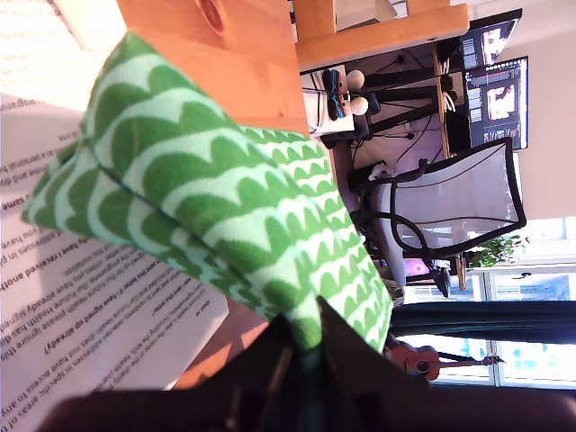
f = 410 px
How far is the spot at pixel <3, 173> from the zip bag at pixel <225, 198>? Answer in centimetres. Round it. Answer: The distance is about 10 cm.
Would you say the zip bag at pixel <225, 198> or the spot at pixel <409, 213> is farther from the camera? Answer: The spot at pixel <409, 213> sits farther back.
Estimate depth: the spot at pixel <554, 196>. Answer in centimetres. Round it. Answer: 289 cm from the camera.
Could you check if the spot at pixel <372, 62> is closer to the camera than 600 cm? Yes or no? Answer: Yes
